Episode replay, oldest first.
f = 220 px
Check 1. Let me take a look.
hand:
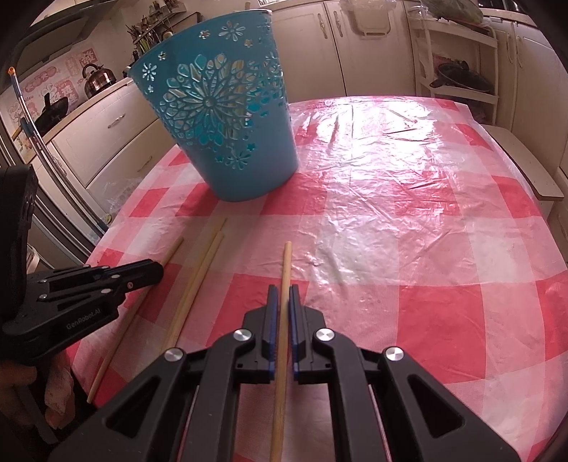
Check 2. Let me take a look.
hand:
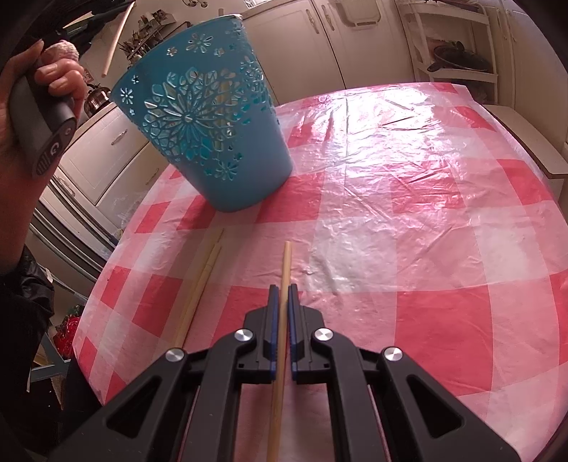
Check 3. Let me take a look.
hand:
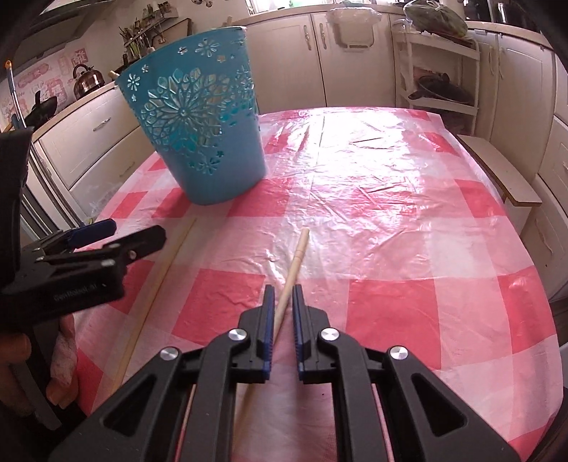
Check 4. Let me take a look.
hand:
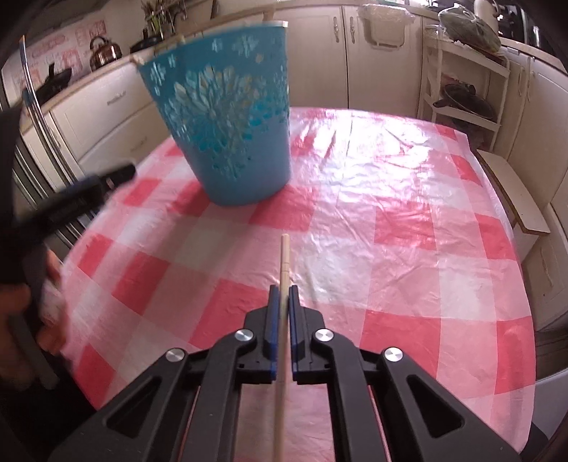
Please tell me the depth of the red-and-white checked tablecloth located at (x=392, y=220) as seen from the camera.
about 6.9 in
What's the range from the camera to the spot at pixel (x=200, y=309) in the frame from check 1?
about 5.5 in
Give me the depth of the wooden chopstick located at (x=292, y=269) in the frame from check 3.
about 5.7 in
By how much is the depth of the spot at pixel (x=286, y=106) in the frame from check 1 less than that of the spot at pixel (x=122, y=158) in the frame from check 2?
30.3 in
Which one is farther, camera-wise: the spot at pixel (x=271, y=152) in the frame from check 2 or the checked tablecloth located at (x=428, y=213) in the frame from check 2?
the spot at pixel (x=271, y=152) in the frame from check 2
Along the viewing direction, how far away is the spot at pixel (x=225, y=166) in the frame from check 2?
about 6.5 in
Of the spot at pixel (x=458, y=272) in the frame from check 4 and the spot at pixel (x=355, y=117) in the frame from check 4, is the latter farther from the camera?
yes
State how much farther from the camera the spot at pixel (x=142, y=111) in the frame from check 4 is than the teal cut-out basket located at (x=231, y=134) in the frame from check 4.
about 32.5 in
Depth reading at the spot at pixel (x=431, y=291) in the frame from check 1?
about 4.0 in
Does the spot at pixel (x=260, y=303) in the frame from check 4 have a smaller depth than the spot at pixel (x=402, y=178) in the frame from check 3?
yes
